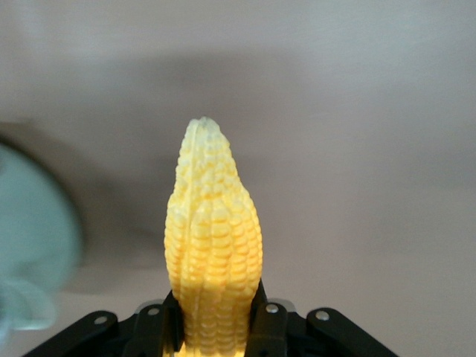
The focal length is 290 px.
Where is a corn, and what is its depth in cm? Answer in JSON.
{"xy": [213, 248], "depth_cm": 11.1}
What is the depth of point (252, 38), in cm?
28.0
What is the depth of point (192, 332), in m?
0.123
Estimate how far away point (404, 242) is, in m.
0.348
